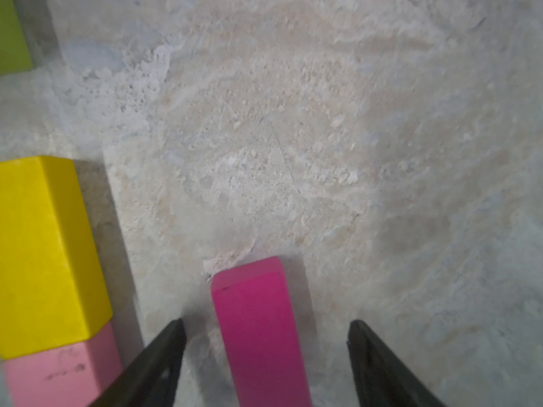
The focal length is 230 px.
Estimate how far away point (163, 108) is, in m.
0.092
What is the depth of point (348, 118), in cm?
10.5
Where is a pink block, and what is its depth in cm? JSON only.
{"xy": [61, 370], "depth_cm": 8.0}
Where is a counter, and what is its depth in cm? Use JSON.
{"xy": [311, 141], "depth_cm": 10.3}
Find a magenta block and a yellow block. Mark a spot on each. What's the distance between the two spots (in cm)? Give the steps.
Magenta block: at (258, 334), depth ≈ 8.8 cm
Yellow block: at (29, 246), depth ≈ 7.7 cm
Gap in the image plane ≈ 8.4 cm
Depth gap = 8.8 - 7.7 = 1.1 cm
Total distance = √(gap in the image plane² + depth gap²) = √(8.4² + 1.1²) = 8.5 cm
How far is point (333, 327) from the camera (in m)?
0.114
